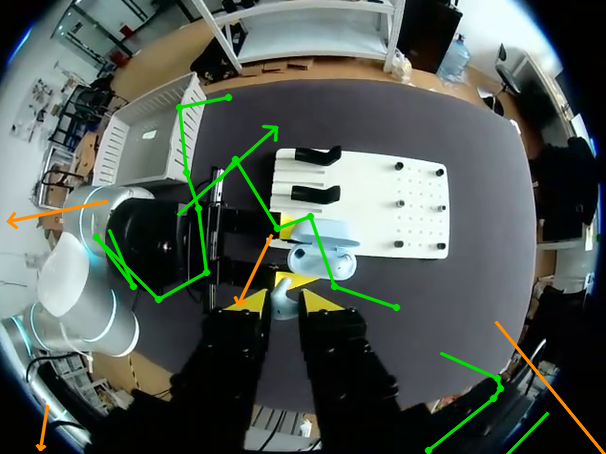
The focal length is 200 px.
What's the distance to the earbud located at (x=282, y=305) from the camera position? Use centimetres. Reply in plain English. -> The earbud located at (x=282, y=305) lies at roughly 10.3 cm from the camera.
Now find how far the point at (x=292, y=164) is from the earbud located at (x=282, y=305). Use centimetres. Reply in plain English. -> The 3D distance between the earbud located at (x=282, y=305) and the point at (x=292, y=164) comes to 24.6 cm.
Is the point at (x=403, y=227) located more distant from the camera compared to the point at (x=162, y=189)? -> No.
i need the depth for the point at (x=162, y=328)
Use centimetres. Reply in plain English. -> From the lens, the point at (x=162, y=328) is about 31.9 cm away.
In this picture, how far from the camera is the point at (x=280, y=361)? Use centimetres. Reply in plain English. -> By my estimate, the point at (x=280, y=361) is 29.1 cm from the camera.
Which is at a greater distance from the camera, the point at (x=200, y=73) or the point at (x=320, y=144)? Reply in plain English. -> Between the point at (x=200, y=73) and the point at (x=320, y=144), the one lying at greater depth is the point at (x=200, y=73).
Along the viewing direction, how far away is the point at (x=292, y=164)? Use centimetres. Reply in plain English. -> The point at (x=292, y=164) is at a depth of 30.5 cm.
